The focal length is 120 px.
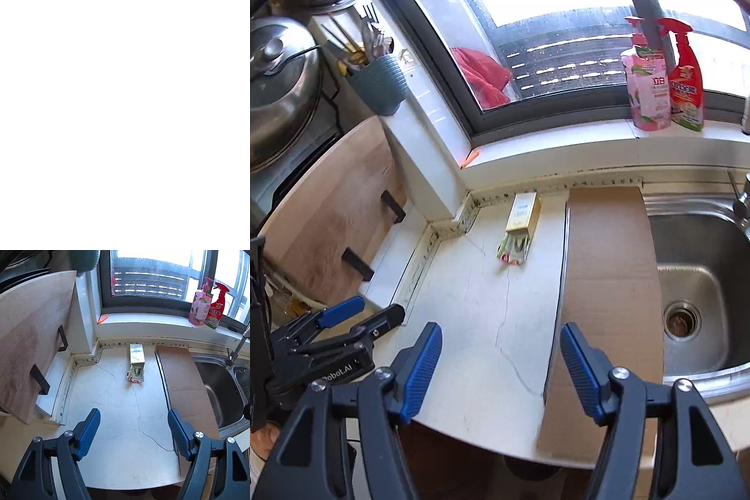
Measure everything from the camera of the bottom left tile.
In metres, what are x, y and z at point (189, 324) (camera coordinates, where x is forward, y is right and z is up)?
(0.482, 0.314, 0.254)

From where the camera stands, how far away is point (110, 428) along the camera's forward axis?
1.054 feet

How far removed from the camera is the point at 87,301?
35.0 cm

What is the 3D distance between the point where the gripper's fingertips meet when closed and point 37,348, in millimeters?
197

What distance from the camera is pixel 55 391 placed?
0.33m

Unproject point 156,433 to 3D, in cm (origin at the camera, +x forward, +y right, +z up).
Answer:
(30.6, 8.9, -17.0)

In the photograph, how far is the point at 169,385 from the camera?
393 millimetres

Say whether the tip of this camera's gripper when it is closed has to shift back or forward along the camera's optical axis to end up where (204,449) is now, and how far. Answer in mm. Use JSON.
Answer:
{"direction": "back", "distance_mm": 77}

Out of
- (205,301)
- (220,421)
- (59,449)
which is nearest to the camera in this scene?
(59,449)

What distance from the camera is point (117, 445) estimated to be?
290 millimetres

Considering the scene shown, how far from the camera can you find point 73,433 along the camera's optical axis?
75mm

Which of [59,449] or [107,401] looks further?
[107,401]

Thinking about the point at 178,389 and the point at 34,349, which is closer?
the point at 34,349

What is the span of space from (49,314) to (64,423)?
0.31 metres

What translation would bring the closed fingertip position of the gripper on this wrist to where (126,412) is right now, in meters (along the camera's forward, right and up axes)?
(0.223, -0.005, -0.074)

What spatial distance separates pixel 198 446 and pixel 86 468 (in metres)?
0.33

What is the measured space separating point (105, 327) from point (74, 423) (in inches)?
15.60

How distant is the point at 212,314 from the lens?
17.06 inches

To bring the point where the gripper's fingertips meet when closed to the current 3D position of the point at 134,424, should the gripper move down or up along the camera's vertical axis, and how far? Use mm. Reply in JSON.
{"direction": "down", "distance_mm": 106}

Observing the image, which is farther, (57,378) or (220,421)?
(220,421)

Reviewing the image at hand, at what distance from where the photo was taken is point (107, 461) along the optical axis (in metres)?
0.26

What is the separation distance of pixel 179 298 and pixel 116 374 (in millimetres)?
540

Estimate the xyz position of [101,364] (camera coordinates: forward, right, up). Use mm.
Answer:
(479, -96, 46)

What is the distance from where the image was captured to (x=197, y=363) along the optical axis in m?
0.50

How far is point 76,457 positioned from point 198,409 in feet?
1.29

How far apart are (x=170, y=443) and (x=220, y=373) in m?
0.50

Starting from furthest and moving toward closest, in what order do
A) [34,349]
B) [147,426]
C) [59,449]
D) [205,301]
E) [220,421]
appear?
[220,421] > [205,301] > [147,426] > [34,349] > [59,449]
